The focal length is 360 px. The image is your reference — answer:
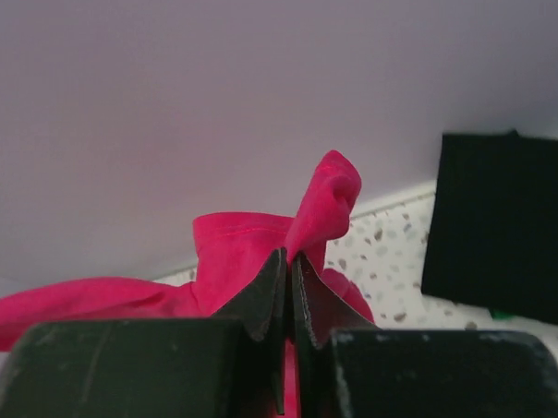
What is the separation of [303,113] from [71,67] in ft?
0.847

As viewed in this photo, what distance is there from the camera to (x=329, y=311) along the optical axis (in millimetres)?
85

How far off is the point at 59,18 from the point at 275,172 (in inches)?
12.15

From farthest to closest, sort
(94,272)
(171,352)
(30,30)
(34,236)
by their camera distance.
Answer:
1. (94,272)
2. (34,236)
3. (30,30)
4. (171,352)

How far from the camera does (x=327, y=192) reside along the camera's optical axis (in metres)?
0.171

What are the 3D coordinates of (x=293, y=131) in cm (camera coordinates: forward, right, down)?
(48.0, 1.9, -10.2)

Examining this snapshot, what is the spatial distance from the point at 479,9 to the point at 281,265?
37.6cm

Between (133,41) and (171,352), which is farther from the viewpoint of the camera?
(133,41)

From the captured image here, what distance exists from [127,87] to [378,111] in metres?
0.299

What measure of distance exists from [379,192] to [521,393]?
1.960 ft

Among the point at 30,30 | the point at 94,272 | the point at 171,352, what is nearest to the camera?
the point at 171,352

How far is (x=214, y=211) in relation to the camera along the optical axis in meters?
0.622

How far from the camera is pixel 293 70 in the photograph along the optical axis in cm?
40.3

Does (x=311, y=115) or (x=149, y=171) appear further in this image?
(x=149, y=171)

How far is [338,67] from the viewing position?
1.322 feet

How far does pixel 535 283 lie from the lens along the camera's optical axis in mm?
404

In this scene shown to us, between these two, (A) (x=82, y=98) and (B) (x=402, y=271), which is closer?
(A) (x=82, y=98)

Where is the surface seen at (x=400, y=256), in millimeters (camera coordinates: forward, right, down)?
(548, 186, 74)

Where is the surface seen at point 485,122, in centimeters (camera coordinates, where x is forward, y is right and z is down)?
(48.8, 28.4, -12.0)

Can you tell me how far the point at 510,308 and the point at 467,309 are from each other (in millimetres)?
61

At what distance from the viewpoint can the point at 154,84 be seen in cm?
40.9

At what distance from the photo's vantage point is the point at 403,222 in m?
0.572

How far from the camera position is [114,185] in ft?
1.818
